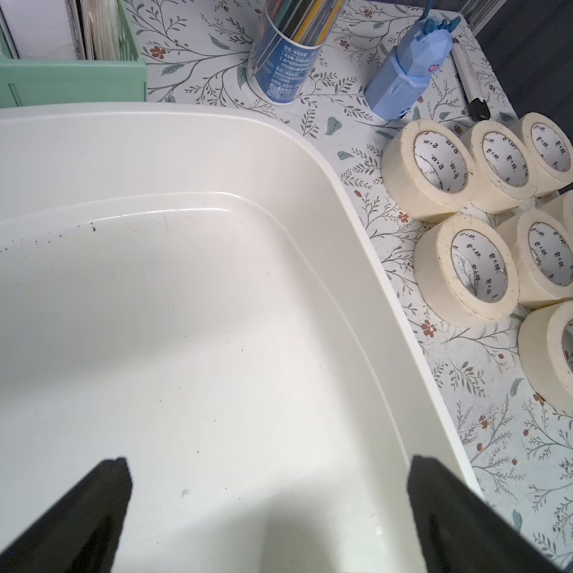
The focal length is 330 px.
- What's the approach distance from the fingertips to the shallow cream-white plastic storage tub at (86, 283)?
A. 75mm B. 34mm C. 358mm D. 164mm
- D
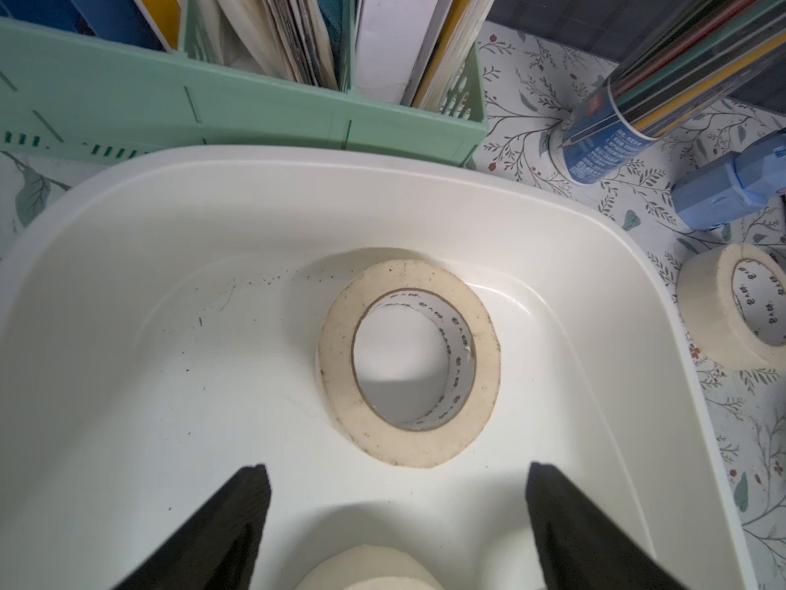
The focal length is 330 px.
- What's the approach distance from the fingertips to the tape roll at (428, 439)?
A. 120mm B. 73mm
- B
